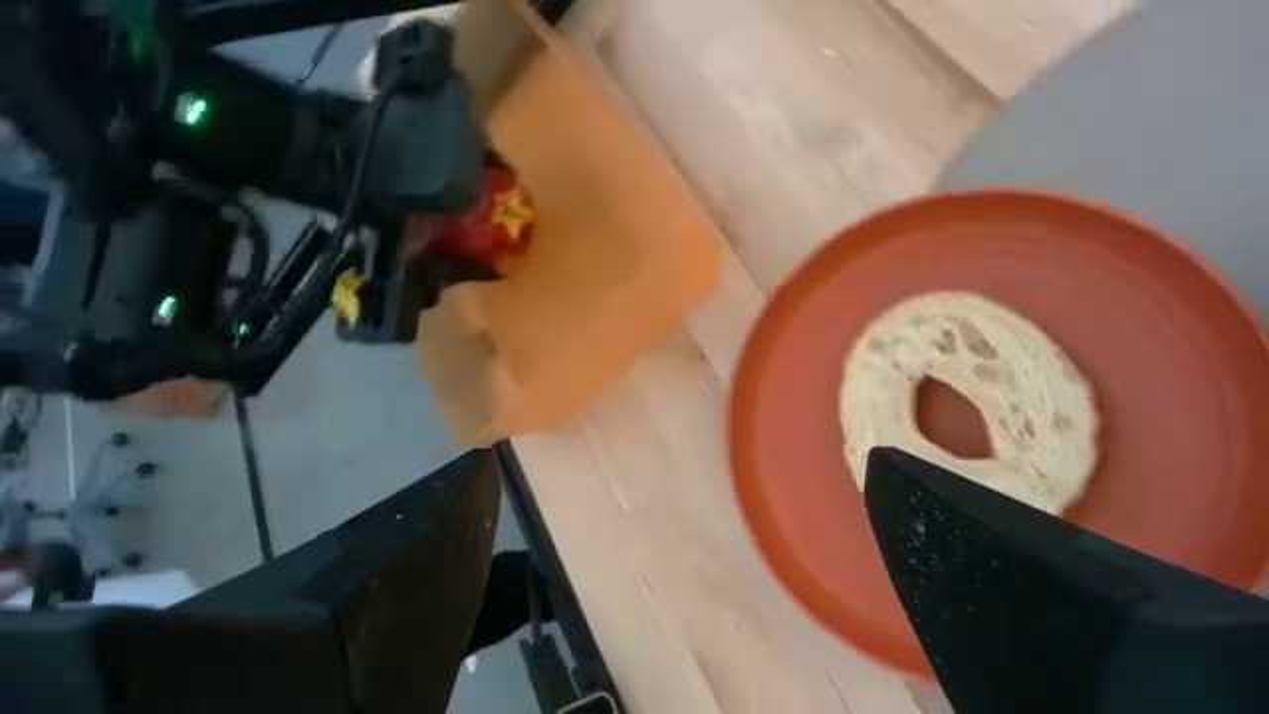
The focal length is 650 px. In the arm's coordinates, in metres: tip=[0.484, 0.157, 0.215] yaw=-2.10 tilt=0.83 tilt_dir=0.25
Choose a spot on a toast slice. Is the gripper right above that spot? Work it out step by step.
Toast slice: pixel (974, 405)
Going straight down, the gripper lands at: (958, 480)
Error right in the picture ≈ 0.012 m
Error up in the picture ≈ 0.030 m
Picture right, in the arm's axes = (cos(yaw), sin(yaw)) = (cos(-2.10), sin(-2.10)) = (-0.505, -0.863)
Picture up, in the arm's axes = (-sin(yaw), cos(yaw)) = (0.863, -0.505)
Move = error right · picture right + error up · picture up = 0.012 · (-0.505, -0.863) + 0.030 · (0.863, -0.505) = (0.020, -0.026) m
Target = tip + move = (0.484, 0.157) + (0.020, -0.026) = (0.504, 0.131) m
Distance to move = √(0.020² + (-0.026)²) = 0.033 m
Lined up (within 0.02 m)? 0.033 ≥ 0.02, so no
